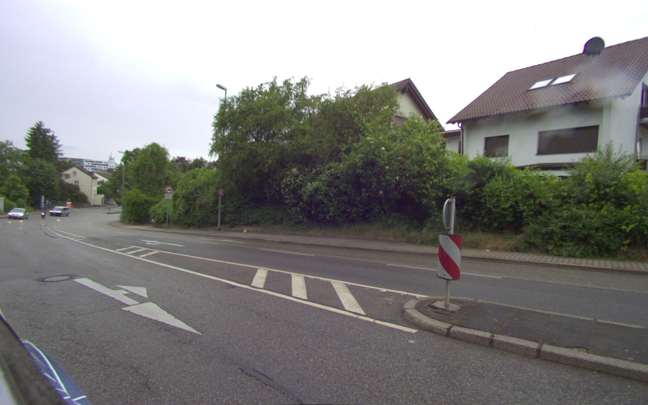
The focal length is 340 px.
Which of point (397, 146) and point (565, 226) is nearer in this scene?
point (565, 226)

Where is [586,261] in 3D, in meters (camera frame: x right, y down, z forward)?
(7.55, 1.64, 9.51)

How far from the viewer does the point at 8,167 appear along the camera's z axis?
2844 inches

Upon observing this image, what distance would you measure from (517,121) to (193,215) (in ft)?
79.9

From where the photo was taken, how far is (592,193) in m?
11.2

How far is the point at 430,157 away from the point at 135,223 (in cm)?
3942

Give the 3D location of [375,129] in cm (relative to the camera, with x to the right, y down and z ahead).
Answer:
(274, -340, 1632)

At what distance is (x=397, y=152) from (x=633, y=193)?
798 cm

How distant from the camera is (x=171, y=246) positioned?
14082mm

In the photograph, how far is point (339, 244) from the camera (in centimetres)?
1491

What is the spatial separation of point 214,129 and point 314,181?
8592 millimetres

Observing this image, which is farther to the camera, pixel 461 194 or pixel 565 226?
pixel 461 194

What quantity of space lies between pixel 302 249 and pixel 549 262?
7990 millimetres

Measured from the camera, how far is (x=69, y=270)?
8.18 meters

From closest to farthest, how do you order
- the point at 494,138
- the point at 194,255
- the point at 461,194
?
1. the point at 194,255
2. the point at 461,194
3. the point at 494,138

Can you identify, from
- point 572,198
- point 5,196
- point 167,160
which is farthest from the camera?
point 5,196

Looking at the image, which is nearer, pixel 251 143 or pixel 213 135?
pixel 251 143

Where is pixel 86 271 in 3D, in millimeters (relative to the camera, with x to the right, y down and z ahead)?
(-5464, 1603, 7919)

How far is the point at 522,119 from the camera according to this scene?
67.7 feet

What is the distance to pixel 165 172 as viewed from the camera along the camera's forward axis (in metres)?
46.0

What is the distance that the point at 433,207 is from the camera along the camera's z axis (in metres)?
14.5

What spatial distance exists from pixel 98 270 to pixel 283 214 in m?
13.2

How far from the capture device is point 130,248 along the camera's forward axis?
12994 millimetres
